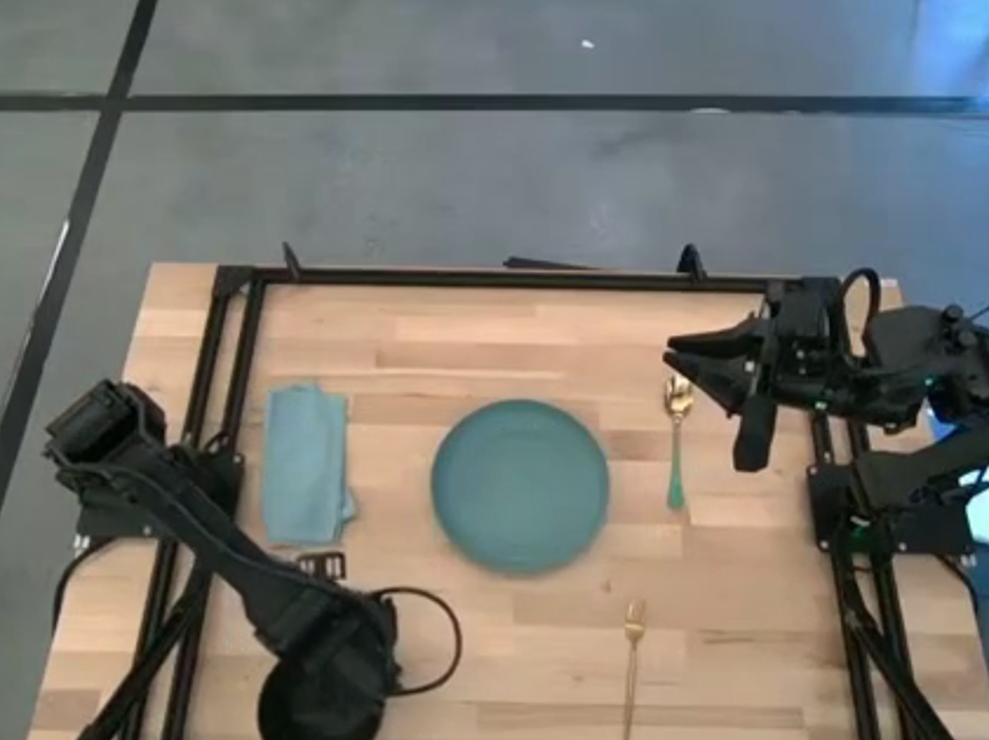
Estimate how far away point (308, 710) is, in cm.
79.1
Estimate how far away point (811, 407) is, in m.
0.641
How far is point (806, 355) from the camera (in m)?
0.578
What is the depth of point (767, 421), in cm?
58.8
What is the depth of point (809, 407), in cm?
64.2
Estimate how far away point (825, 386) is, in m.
0.624
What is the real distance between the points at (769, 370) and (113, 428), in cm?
58.6
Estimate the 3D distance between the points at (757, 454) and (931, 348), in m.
0.148
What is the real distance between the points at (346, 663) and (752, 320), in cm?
48.7
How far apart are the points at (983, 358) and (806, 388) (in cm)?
14.2
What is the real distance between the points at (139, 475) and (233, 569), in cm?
11.2
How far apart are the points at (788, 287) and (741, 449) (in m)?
0.173
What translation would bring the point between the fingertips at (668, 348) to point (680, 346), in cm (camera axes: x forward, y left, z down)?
0.5, -1.2, -0.3
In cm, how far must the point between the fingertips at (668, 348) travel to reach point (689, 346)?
2.0
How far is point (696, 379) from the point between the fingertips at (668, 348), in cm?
3.8
